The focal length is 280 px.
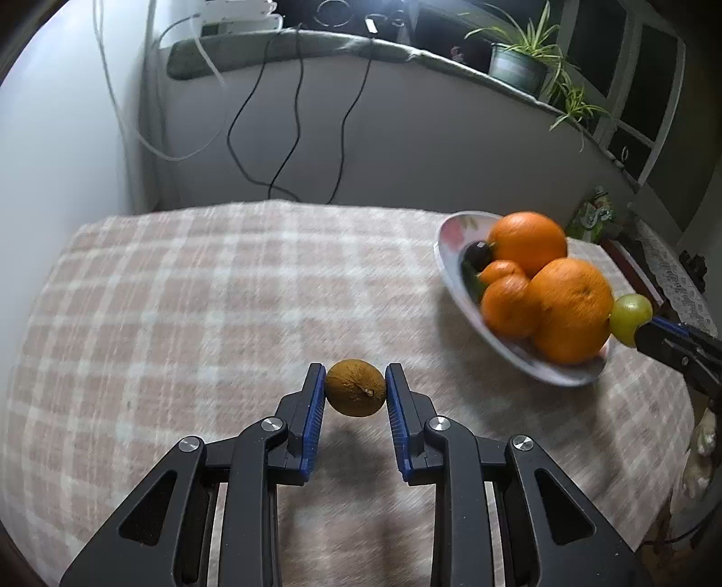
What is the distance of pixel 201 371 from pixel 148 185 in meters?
0.468

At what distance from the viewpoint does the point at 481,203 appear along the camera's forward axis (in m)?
0.623

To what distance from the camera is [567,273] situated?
0.143 meters

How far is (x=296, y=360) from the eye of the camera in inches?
5.93

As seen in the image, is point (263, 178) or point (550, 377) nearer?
point (550, 377)

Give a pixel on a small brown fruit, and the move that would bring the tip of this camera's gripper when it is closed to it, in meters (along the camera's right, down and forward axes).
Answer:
[356, 387], offset (0.000, 0.000, -0.021)

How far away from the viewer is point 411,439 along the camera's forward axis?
0.074 m

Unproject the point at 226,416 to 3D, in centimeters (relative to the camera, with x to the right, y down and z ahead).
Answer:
(-6.6, 5.9, 12.1)

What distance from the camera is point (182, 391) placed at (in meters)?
0.123

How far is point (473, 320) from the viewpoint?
0.146m

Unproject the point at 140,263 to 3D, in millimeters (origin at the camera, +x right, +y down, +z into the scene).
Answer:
(-171, -29, 170)

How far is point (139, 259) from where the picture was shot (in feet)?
0.567

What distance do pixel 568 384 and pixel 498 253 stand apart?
11.4 cm

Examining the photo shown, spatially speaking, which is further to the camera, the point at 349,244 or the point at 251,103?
the point at 251,103

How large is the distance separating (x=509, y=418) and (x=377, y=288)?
12.7cm

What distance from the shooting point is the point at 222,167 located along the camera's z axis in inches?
16.78

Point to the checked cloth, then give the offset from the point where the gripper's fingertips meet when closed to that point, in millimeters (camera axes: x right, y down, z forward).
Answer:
[181,293], offset (-119, -40, 32)

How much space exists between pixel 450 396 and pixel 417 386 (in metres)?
0.021

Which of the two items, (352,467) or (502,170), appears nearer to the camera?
(352,467)
